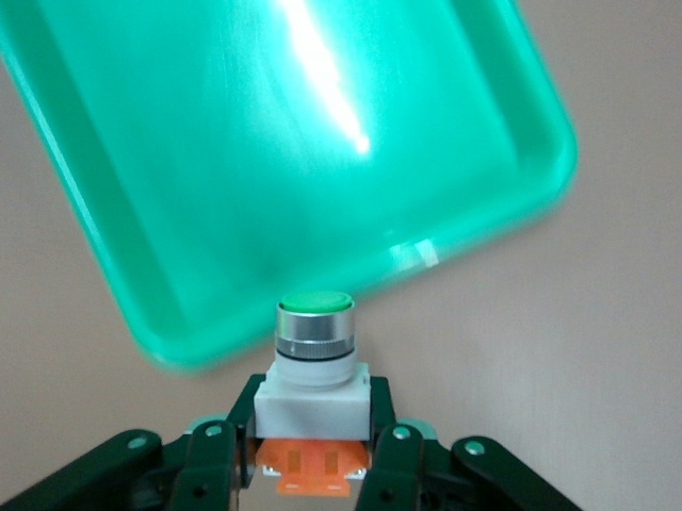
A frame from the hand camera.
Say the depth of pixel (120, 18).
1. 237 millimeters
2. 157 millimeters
1.
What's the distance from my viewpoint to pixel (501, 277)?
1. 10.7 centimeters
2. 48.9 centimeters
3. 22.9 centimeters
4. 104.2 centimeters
3.
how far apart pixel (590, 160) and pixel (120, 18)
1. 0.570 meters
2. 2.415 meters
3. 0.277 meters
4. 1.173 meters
3.
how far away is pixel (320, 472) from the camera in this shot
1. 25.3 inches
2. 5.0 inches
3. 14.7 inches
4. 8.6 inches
2.
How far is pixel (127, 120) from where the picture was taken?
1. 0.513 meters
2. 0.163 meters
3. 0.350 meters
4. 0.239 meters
4.
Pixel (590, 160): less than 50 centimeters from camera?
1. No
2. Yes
2.
